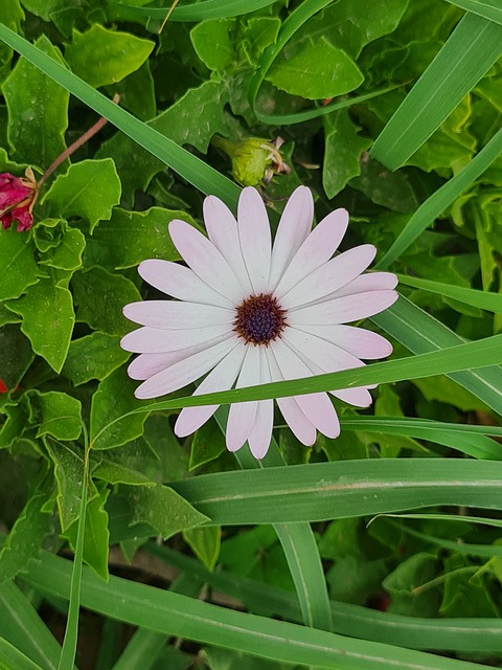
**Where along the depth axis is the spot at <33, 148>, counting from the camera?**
259 mm

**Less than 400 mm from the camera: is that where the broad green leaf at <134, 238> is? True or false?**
true

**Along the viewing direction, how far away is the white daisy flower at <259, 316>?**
263 mm

